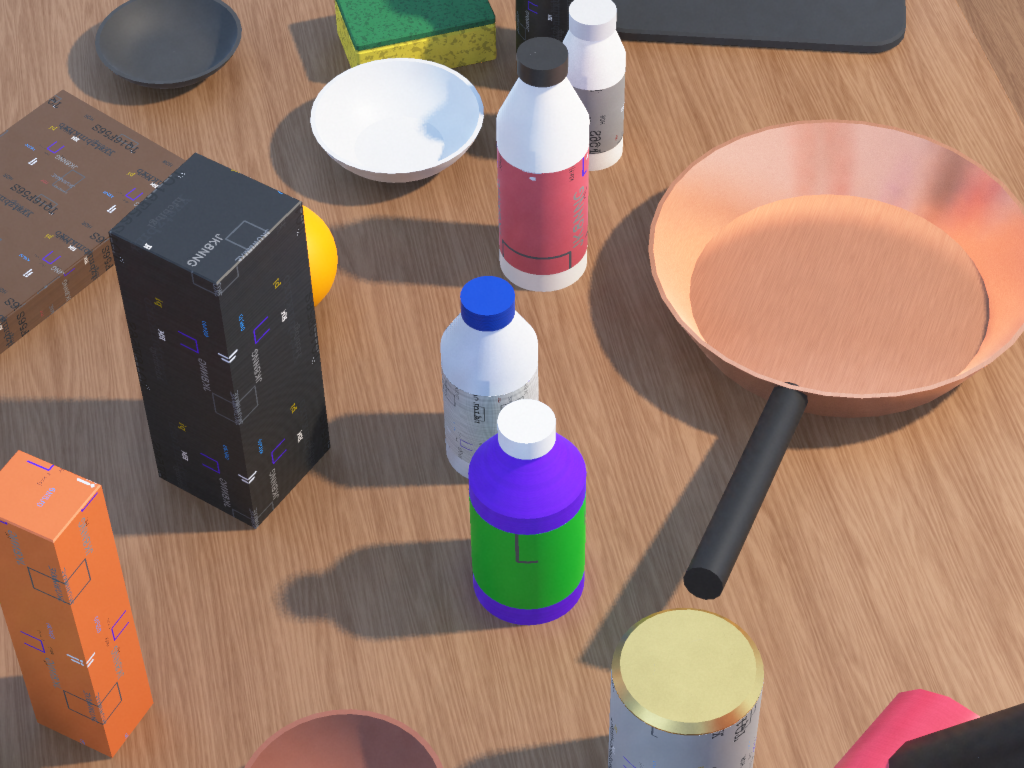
Out of the box at (69, 605) and the bowl at (168, 41), which one is the farther away? Format: JSON -> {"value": "bowl"}
How distant is the bowl at (168, 41) from the box at (69, 605) in m? Format: JSON -> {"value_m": 0.60}
From where the camera stands, is the surface at (826, 122) or the surface at (294, 595) closer? Format: JSON -> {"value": "surface at (294, 595)"}
In the actual world, the bottle at (598, 76) is how far from the surface at (98, 696) in m? Format: JSON -> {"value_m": 0.52}
Out of the surface at (442, 752) and the bottle at (598, 76), which is closer in? Format: JSON -> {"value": "surface at (442, 752)"}
How far is the surface at (294, 595) away from the surface at (825, 586) in m? Format: JSON -> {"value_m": 0.30}
